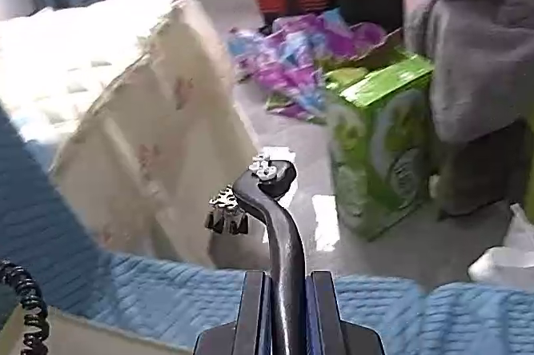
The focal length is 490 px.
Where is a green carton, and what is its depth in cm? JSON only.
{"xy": [375, 104], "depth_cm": 81.2}
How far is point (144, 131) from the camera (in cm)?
70.3
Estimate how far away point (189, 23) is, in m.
0.82
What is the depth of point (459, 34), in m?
0.70
